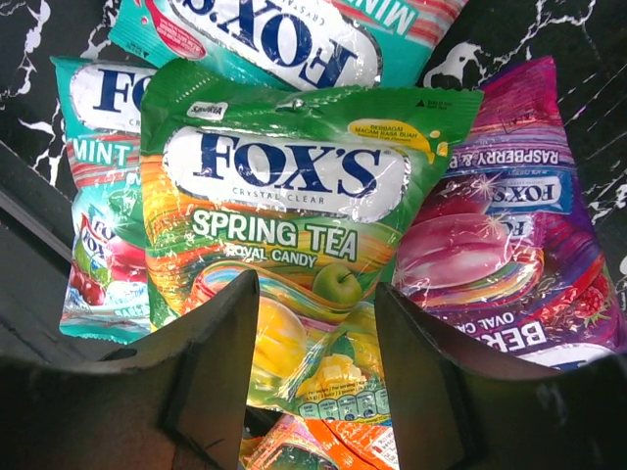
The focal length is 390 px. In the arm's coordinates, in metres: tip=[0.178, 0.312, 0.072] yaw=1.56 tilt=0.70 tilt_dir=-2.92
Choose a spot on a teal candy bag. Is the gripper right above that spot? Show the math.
Teal candy bag: pixel (301, 44)
Where the gripper would land: (313, 287)
Gap right in the picture ≈ -0.008 m
Gap up in the picture ≈ 0.096 m
Picture right, in the arm's axes = (cos(yaw), sin(yaw)) = (cos(1.56), sin(1.56)) = (0.011, 1.000)
Picture up, in the arm's axes = (-sin(yaw), cos(yaw)) = (-1.000, 0.011)
Move = gap right × picture right + gap up × picture up = -0.008 × (0.011, 1.000) + 0.096 × (-1.000, 0.011) = (-0.096, -0.007) m
Target = tip + move = (0.178, 0.312) + (-0.096, -0.007) = (0.082, 0.305) m
Length of the move = √((-0.096)² + (-0.007)²) = 0.096 m
Lined up (within 0.02 m)? 0.096 ≥ 0.02, so no
